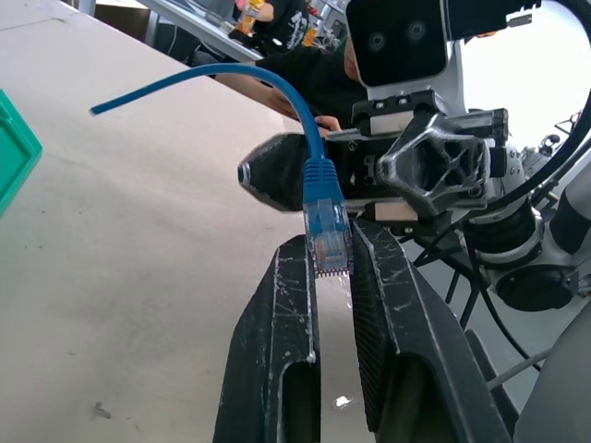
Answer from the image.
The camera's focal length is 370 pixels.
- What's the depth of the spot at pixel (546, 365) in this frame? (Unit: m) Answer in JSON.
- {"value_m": 0.274}
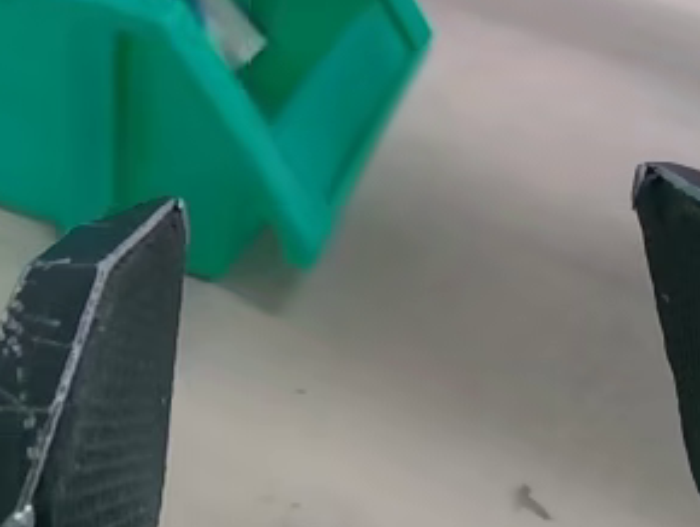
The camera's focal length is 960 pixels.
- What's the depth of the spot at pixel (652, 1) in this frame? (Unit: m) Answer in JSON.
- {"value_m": 0.410}
